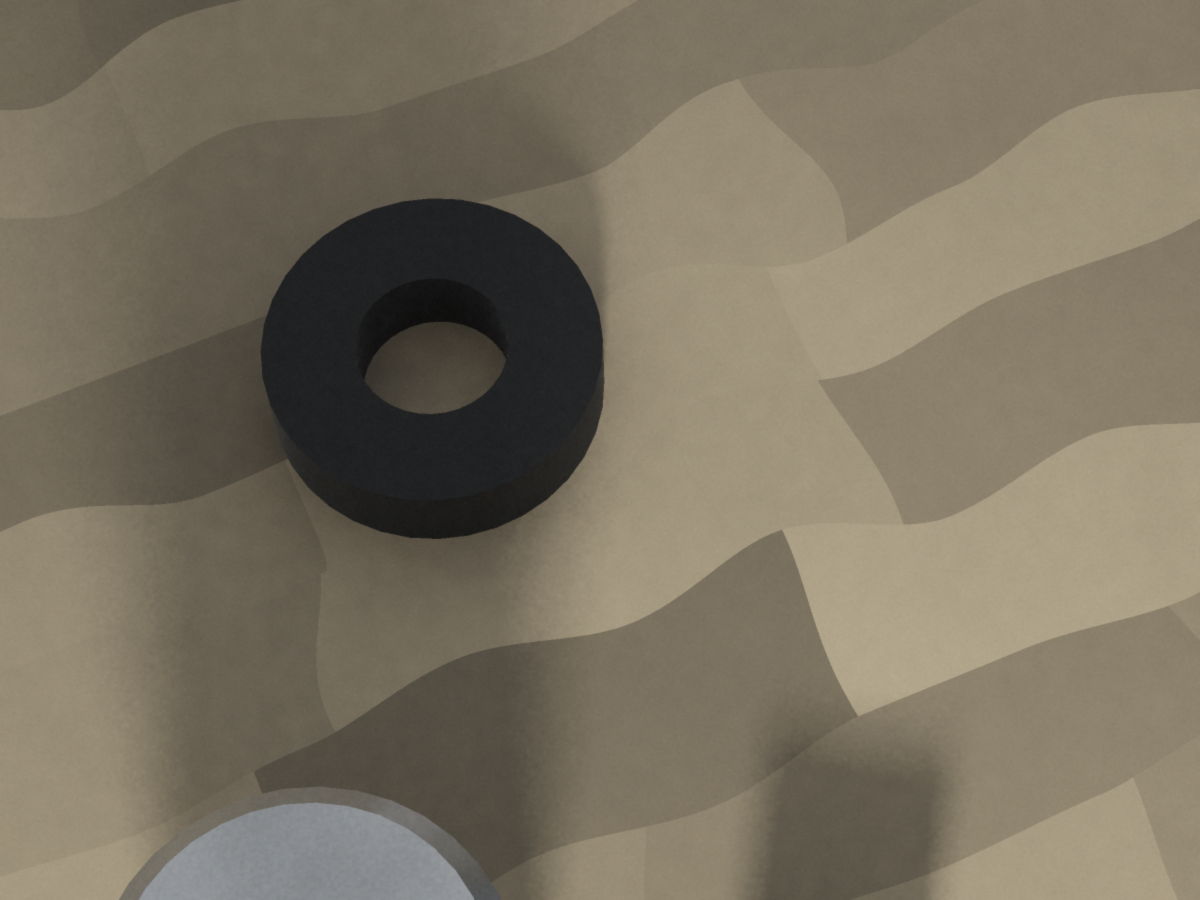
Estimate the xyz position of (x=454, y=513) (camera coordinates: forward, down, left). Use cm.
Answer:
(58.3, 1.3, 3.0)

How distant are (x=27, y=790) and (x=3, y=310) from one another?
0.364 feet

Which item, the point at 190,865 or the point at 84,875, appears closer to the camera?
the point at 190,865

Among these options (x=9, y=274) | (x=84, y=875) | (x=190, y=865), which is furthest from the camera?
(x=9, y=274)

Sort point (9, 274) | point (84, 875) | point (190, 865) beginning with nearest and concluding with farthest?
point (190, 865) → point (84, 875) → point (9, 274)

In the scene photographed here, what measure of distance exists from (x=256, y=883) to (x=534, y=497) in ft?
0.56

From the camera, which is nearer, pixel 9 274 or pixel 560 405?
pixel 560 405

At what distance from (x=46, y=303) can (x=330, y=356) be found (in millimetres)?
72

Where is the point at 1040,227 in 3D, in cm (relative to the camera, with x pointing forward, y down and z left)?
(62.4, -4.9, -9.7)

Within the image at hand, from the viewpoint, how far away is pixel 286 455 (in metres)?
0.60

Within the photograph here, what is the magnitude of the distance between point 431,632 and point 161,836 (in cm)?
6.8

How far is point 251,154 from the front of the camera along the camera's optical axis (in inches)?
25.02

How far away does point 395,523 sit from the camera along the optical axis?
0.59 m

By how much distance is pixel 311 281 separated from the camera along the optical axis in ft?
1.97

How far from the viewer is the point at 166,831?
0.57 metres

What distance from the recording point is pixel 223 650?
1.913 feet

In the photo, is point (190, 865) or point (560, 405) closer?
point (190, 865)

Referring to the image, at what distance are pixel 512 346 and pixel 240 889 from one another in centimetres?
18.4

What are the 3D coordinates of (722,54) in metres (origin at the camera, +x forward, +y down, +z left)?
(0.645, -0.090, -0.028)

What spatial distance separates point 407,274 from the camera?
0.60 metres

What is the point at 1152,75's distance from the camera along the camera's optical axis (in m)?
0.64

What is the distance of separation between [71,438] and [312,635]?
0.07 m

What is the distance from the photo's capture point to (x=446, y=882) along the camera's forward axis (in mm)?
434
